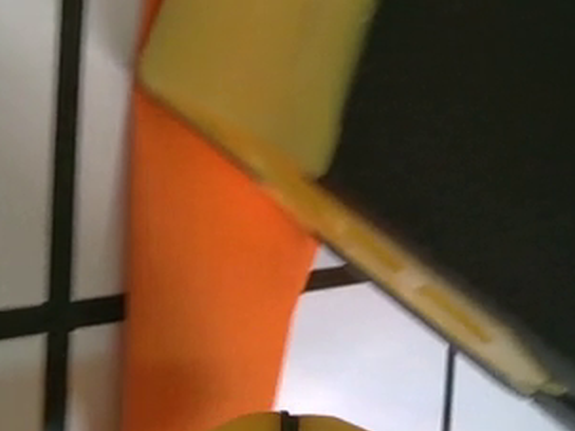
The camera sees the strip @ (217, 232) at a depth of 112 millimeters.
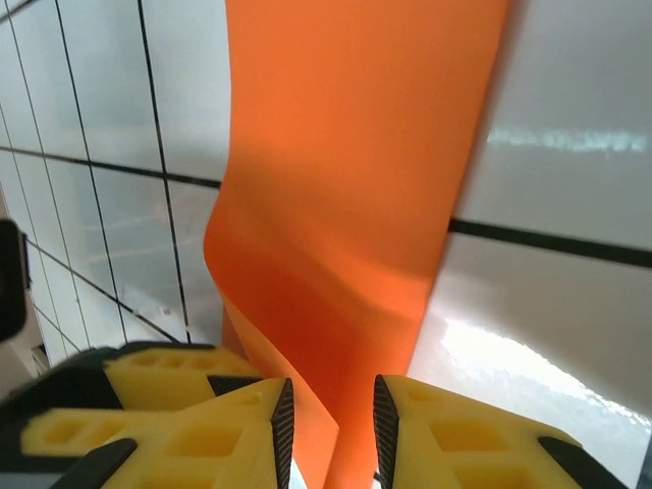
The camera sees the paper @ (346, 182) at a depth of 122 millimeters.
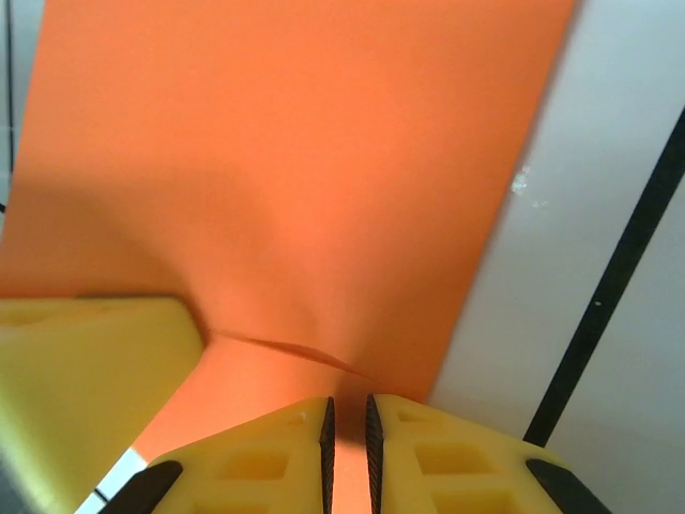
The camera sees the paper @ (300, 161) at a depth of 89 millimeters.
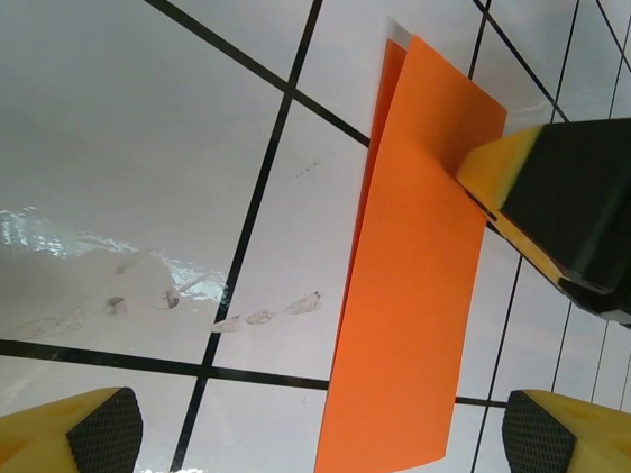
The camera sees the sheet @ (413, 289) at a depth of 212 millimeters.
